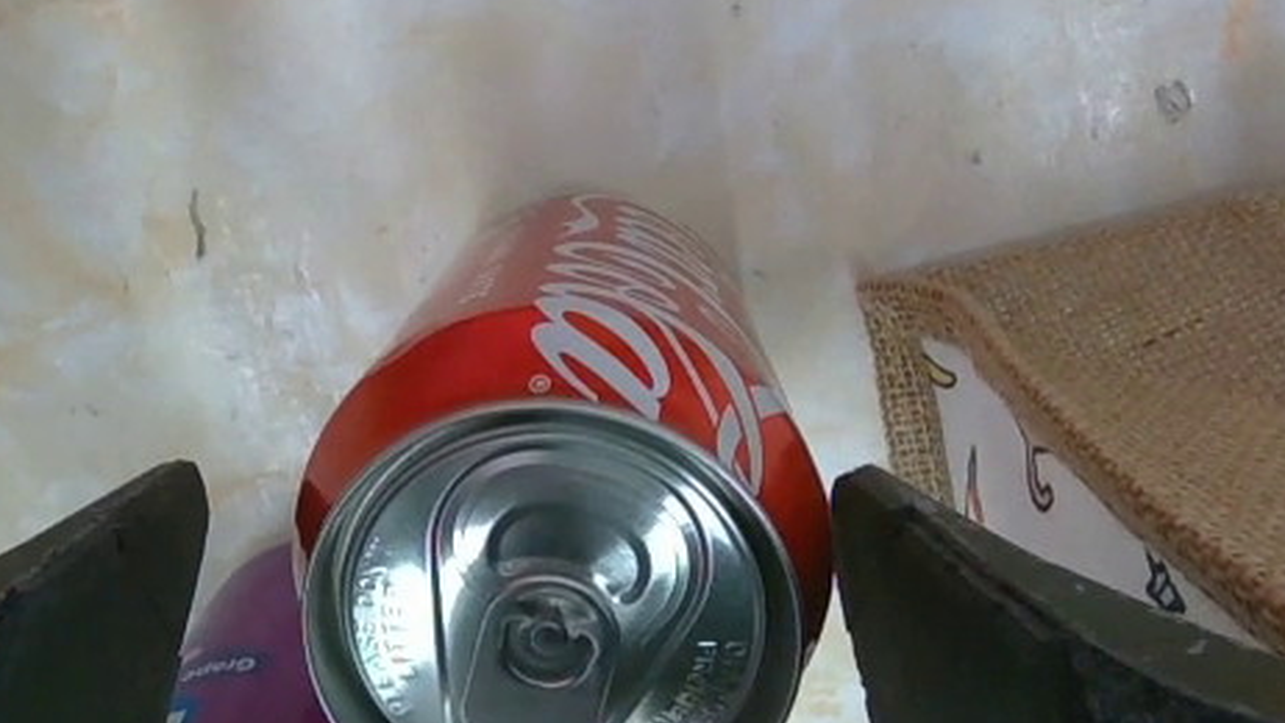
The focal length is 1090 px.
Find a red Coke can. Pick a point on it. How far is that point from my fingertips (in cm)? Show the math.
Where the fingertips would meet: pixel (519, 497), depth ≈ 14.9 cm
Red Coke can: pixel (563, 521), depth ≈ 12.2 cm
Ahead = object depth - fingertip depth = 12.2 - 14.9 = -2.7 cm
Right of the fingertips ≈ 0.5 cm
Down from the fingertips ≈ -0.1 cm
Distance = √(ahead² + right² + down²) = √((-2.7)² + 0.5² + (-0.1)²) = 2.7 cm
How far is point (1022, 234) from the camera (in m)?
0.211
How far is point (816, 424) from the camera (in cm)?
22.6
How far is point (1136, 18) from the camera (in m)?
0.198
